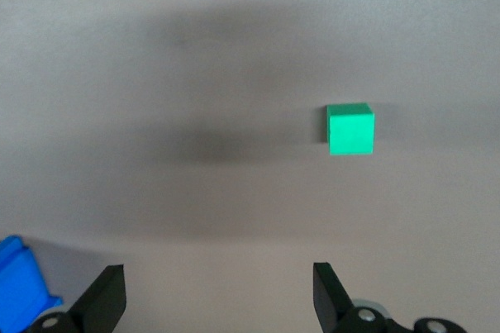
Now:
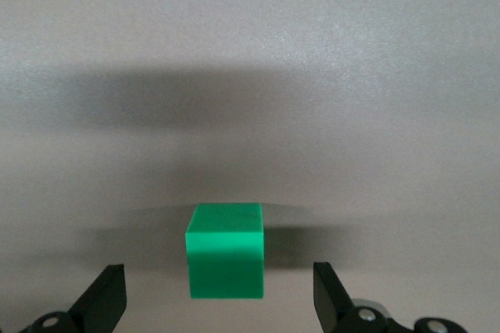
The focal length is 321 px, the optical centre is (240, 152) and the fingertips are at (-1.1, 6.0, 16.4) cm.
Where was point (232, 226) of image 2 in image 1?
[356, 113]
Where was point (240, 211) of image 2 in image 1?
[355, 106]
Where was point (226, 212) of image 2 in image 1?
[348, 108]
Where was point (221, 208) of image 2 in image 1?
[344, 106]
